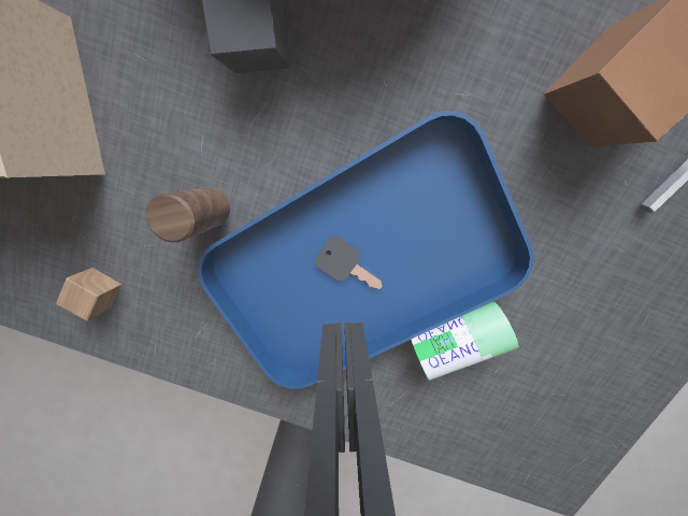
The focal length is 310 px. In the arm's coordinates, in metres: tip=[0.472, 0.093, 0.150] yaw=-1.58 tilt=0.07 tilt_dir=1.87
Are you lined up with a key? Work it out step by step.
Key: pixel (343, 261)
Going straight down, the gripper lands at: (350, 260)
Offset right in the image ≈ -0.005 m
Offset up in the image ≈ -0.001 m
Image right, in the arm's axes = (cos(yaw), sin(yaw)) = (cos(-1.58), sin(-1.58)) = (-0.009, -1.000)
Image up, in the arm's axes = (-sin(yaw), cos(yaw)) = (1.000, -0.009)
Move = offset right × image right + offset up × image up = -0.005 × (-0.009, -1.000) + (-0.001) × (1.000, -0.009) = (-0.001, 0.005) m
New position = tip + move = (0.472, 0.093) + (-0.001, 0.005) = (0.471, 0.098) m
Length of the move = √((-0.001)² + 0.005²) = 0.005 m
Lined up (within 0.02 m)? 0.005 < 0.02, so yes
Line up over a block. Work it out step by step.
Block: pixel (88, 294)
Going straight down, the gripper lands at: (350, 260)
Offset right in the image ≈ -0.176 m
Offset up in the image ≈ -0.016 m
Image right, in the arm's axes = (cos(yaw), sin(yaw)) = (cos(-1.58), sin(-1.58)) = (-0.009, -1.000)
Image up, in the arm's axes = (-sin(yaw), cos(yaw)) = (1.000, -0.009)
Move = offset right × image right + offset up × image up = -0.176 × (-0.009, -1.000) + (-0.016) × (1.000, -0.009) = (-0.014, 0.176) m
New position = tip + move = (0.472, 0.093) + (-0.014, 0.176) = (0.458, 0.269) m
Length of the move = √((-0.014)² + 0.176²) = 0.177 m
Lined up to begin with (within 0.02 m)? 0.177 ≥ 0.02, so no
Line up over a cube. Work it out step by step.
Cube: pixel (629, 79)
Going straight down, the gripper lands at: (350, 260)
Offset right in the image ≈ 0.129 m
Offset up in the image ≈ 0.096 m
Image right, in the arm's axes = (cos(yaw), sin(yaw)) = (cos(-1.58), sin(-1.58)) = (-0.009, -1.000)
Image up, in the arm's axes = (-sin(yaw), cos(yaw)) = (1.000, -0.009)
Move = offset right × image right + offset up × image up = 0.129 × (-0.009, -1.000) + 0.096 × (1.000, -0.009) = (0.095, -0.130) m
New position = tip + move = (0.472, 0.093) + (0.095, -0.130) = (0.567, -0.037) m
Length of the move = √(0.095² + (-0.130)²) = 0.161 m
Lined up to begin with (within 0.02 m)? 0.161 ≥ 0.02, so no
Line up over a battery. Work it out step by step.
Battery: pixel (466, 341)
Going straight down, the gripper lands at: (350, 260)
Offset right in the image ≈ 0.072 m
Offset up in the image ≈ -0.047 m
Image right, in the arm's axes = (cos(yaw), sin(yaw)) = (cos(-1.58), sin(-1.58)) = (-0.009, -1.000)
Image up, in the arm's axes = (-sin(yaw), cos(yaw)) = (1.000, -0.009)
Move = offset right × image right + offset up × image up = 0.072 × (-0.009, -1.000) + (-0.047) × (1.000, -0.009) = (-0.048, -0.072) m
New position = tip + move = (0.472, 0.093) + (-0.048, -0.072) = (0.424, 0.021) m
Length of the move = √((-0.048)² + (-0.072)²) = 0.087 m
Lined up to begin with (within 0.02 m)? 0.087 ≥ 0.02, so no
